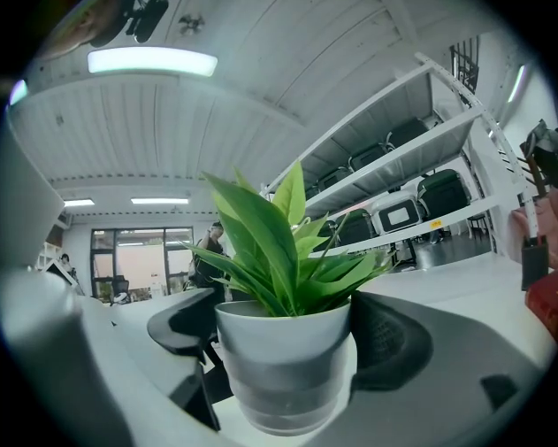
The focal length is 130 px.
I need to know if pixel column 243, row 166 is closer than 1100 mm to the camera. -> No.
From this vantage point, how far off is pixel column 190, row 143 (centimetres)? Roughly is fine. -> 172 cm, roughly.
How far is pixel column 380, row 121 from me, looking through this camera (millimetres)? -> The camera is 784 mm from pixel column 380, row 121.
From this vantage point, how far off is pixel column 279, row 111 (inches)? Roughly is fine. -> That's 58 in.
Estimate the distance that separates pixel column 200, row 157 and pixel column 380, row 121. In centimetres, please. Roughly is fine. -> I get 259 cm.
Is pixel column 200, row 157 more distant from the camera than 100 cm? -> Yes.
